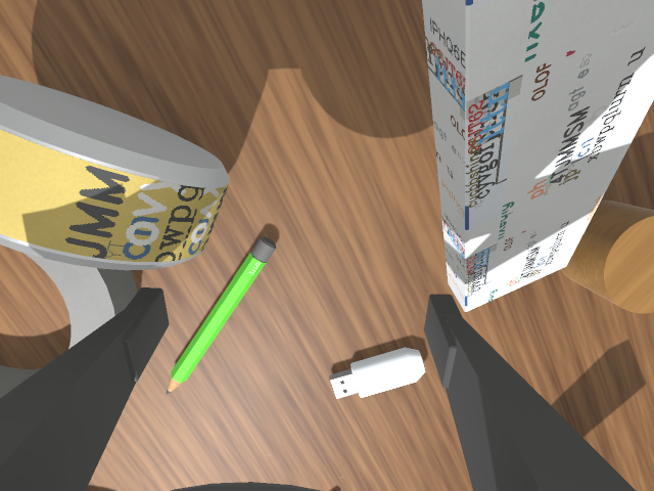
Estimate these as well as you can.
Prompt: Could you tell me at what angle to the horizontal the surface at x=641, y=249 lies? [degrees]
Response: approx. 0°

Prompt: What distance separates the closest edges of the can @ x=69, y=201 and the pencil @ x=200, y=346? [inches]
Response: approx. 1.1 in

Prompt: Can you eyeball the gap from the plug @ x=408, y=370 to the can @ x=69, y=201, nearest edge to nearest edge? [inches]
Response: approx. 3.8 in

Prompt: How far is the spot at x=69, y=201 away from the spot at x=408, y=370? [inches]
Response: approx. 6.4 in

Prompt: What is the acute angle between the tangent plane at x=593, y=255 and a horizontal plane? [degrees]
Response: approx. 90°

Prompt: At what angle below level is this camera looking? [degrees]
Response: approx. 74°

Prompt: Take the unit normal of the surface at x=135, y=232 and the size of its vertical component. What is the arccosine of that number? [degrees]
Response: approx. 39°

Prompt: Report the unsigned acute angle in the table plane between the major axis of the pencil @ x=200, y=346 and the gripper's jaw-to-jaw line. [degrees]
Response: approx. 57°

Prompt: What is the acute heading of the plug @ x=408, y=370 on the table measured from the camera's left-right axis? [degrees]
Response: approx. 17°

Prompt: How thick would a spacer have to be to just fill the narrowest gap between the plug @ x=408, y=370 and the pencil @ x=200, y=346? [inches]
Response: approx. 2.3 in

